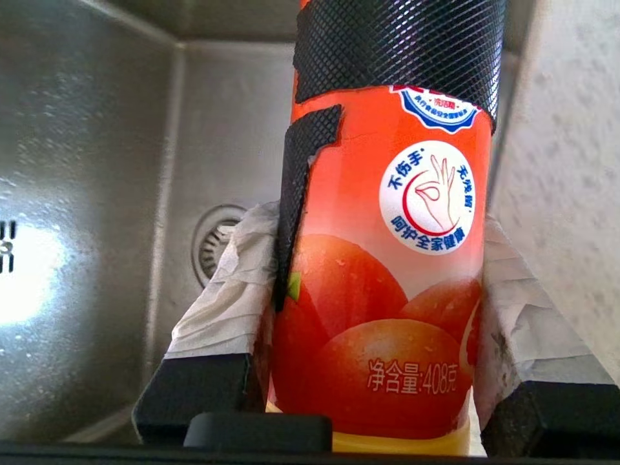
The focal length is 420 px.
Input: Determine whether the point at (456, 295) or the point at (67, 27) is closer to the camera.
Output: Going with the point at (456, 295).
Input: Tell me the distance between the point at (456, 295) and the upright orange detergent bottle located at (377, 291).
Output: It's about 20 millimeters.
Input: Distance to the point at (108, 372) exceeds distance to the point at (42, 290) by how much?
Output: Depth difference is 83 millimeters.
Input: Identify whichever of the point at (470, 37) and the point at (584, 57) lies farther from the camera.
Output: The point at (584, 57), I'd say.
Input: What's the distance between the point at (584, 57) and the point at (470, 37)?
Output: Around 72 millimeters, point to point.
Input: How far is the upright orange detergent bottle located at (377, 291) from me, looking through this camera?
Output: About 96 millimeters from the camera.
Input: How much distance separates the camera from the point at (411, 54)?
Output: Roughly 97 millimeters.
Input: Length of the straight line joining the point at (67, 27) and the point at (42, 290)?
Output: I'd say 247 millimeters.
